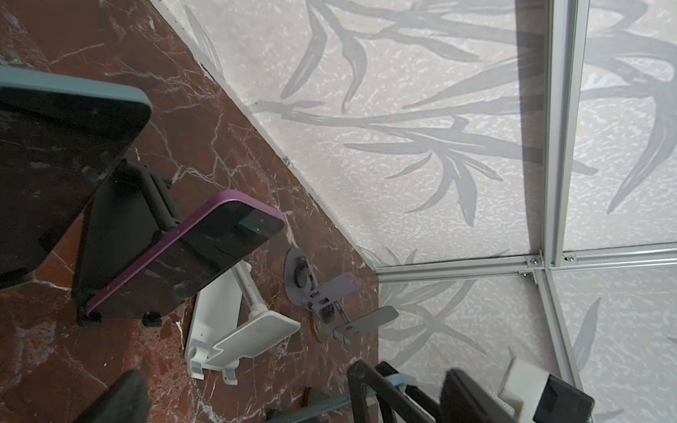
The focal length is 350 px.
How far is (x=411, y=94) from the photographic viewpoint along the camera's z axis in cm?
50.1

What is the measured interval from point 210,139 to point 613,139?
574mm

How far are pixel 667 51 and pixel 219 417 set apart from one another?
0.630 meters

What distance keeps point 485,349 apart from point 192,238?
78.6 centimetres

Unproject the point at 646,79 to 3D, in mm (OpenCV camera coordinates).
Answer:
(374, -155, 473)

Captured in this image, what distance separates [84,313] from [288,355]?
0.319 m

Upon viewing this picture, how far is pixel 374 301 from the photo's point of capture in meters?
0.871

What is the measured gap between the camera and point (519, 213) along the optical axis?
734 millimetres

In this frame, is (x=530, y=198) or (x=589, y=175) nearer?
(x=589, y=175)

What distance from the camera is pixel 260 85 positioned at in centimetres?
48.6

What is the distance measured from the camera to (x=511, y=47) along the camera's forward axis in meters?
0.439

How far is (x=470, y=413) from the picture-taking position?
8.7cm

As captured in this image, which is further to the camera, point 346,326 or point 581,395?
point 346,326

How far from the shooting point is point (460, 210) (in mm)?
738

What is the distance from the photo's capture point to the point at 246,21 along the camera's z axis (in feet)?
1.340

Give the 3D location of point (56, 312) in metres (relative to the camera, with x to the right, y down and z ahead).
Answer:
(-0.204, 0.069, 0.230)

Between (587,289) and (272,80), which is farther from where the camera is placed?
(587,289)

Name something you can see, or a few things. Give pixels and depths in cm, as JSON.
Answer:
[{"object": "purple-cased phone", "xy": [187, 259], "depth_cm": 23.2}, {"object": "teal-cased phone", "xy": [5, 195], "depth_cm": 12.4}]
